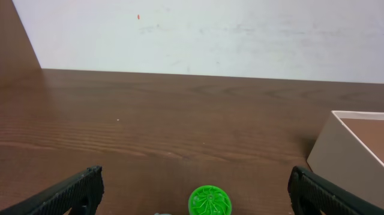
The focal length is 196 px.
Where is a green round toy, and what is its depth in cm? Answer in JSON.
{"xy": [210, 202], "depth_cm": 22.9}
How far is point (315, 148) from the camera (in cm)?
30.3
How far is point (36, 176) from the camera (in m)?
0.285
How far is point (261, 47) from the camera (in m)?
0.547
